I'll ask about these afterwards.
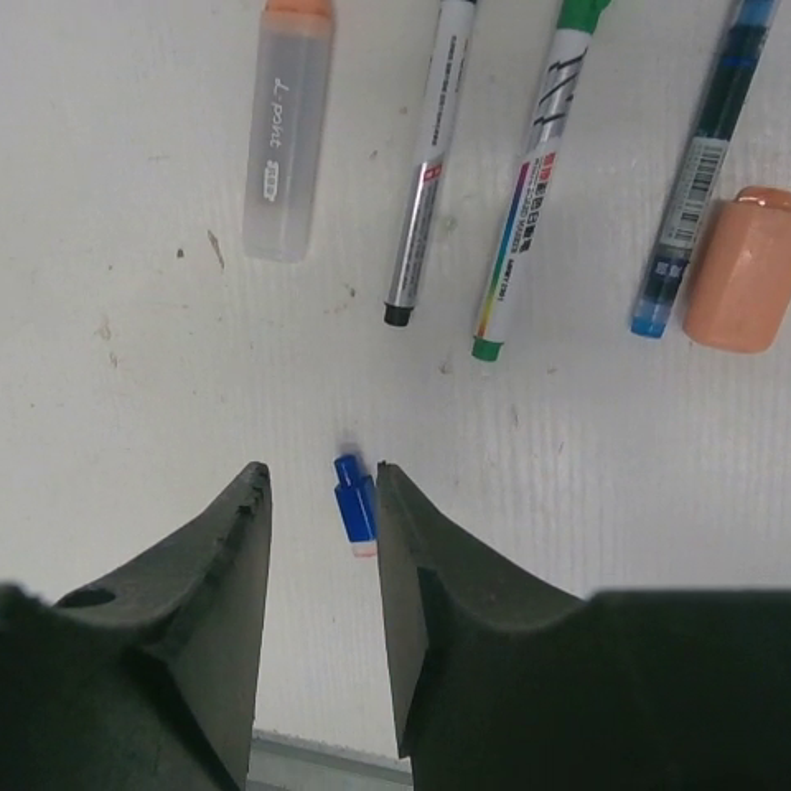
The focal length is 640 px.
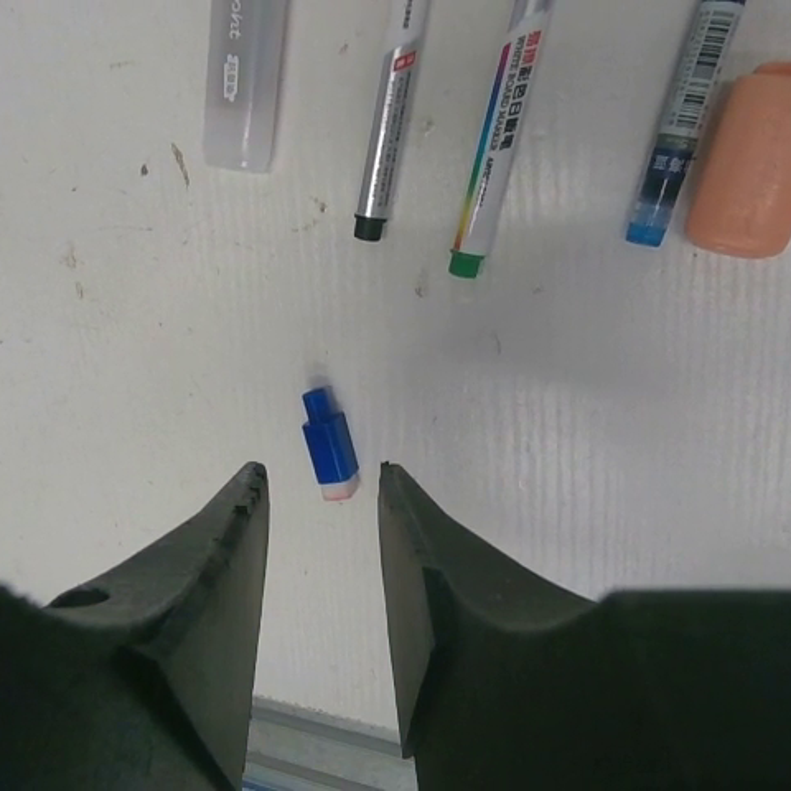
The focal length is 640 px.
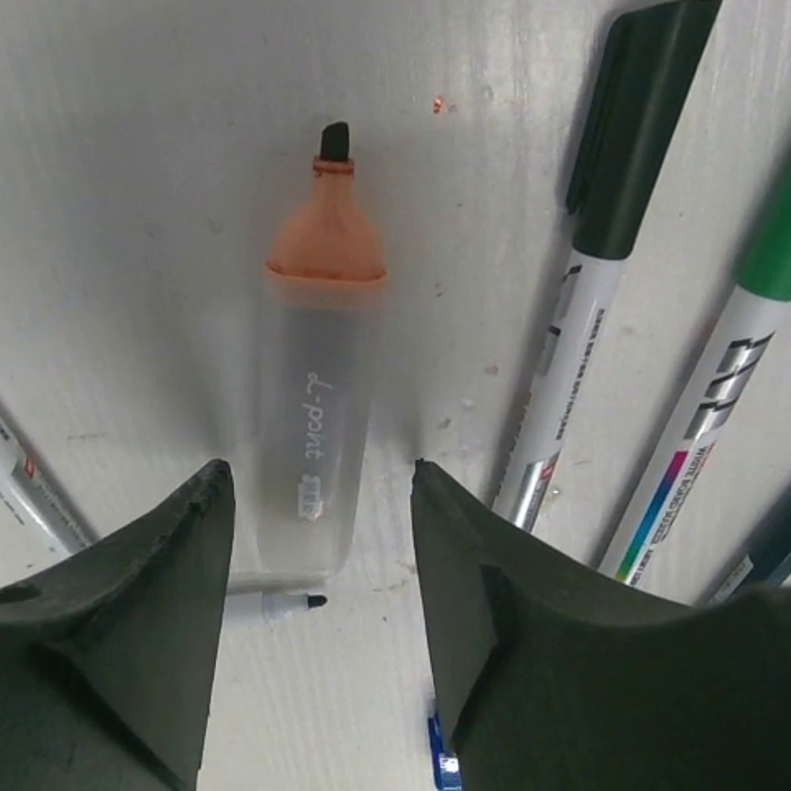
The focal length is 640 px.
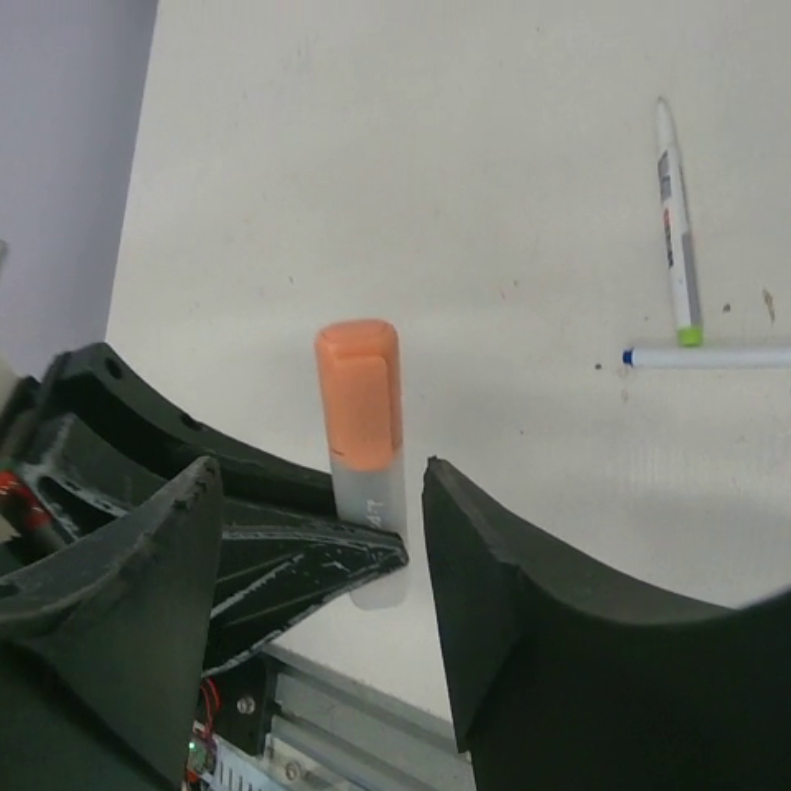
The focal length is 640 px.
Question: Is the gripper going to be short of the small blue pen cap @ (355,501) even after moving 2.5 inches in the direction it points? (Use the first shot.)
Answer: no

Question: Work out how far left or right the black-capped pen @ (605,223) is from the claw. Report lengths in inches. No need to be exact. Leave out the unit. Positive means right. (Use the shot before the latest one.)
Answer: 2

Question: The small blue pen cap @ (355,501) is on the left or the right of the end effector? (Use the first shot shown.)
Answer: right

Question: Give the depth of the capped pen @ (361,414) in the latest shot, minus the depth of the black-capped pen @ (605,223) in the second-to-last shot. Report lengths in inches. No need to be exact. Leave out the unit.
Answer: 3

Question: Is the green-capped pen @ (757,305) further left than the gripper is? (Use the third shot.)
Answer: no

